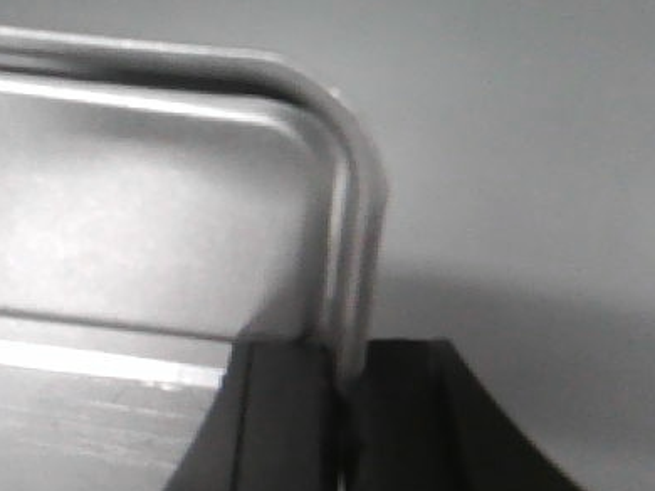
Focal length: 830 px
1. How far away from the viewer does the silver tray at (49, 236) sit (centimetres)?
12.7 centimeters
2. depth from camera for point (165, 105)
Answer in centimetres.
11.6 centimeters
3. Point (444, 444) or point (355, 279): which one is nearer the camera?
point (444, 444)
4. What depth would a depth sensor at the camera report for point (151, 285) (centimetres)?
12.7 centimeters
